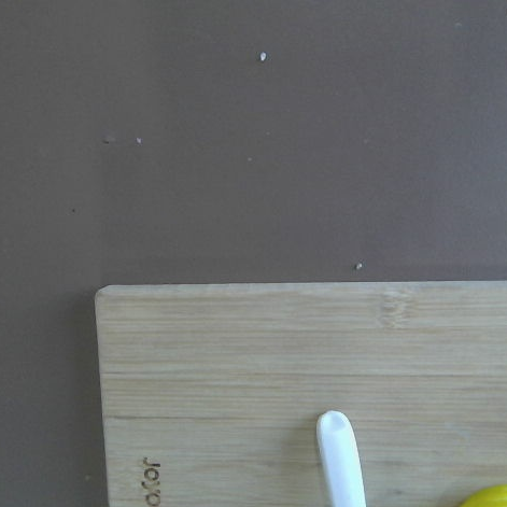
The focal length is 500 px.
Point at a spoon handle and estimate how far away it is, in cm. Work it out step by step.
Location: (340, 463)
Opposite edges: (322, 468), (359, 461)
Size in pixels = sqrt((359 - 322)^2 + (468 - 461)^2) = 38 px
True size: about 1.8 cm
Depth = focal length * true size / size in pixels = 500 * 1.8 / 38 = 23.7 cm
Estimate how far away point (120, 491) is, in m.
0.251
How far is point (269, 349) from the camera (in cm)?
23.6
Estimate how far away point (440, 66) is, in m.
0.230
